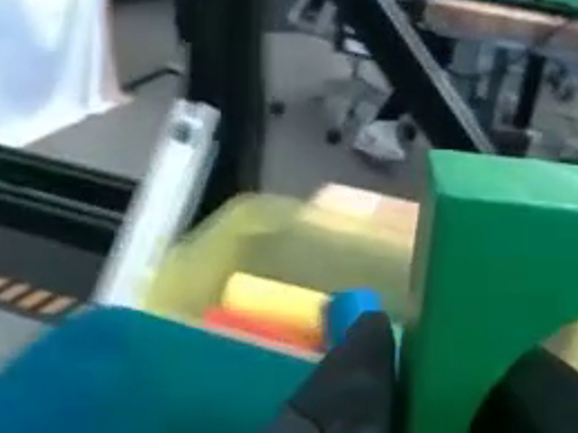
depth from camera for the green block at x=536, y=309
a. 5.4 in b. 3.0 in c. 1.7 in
b. 3.0 in
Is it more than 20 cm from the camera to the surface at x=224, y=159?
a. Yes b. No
a. Yes
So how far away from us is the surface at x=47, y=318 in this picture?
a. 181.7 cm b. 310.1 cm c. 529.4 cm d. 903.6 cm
a. 181.7 cm
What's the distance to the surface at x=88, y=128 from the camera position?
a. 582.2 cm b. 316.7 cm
b. 316.7 cm
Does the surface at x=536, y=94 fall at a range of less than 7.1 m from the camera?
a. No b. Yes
b. Yes
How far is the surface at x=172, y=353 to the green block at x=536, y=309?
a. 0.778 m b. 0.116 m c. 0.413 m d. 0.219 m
d. 0.219 m
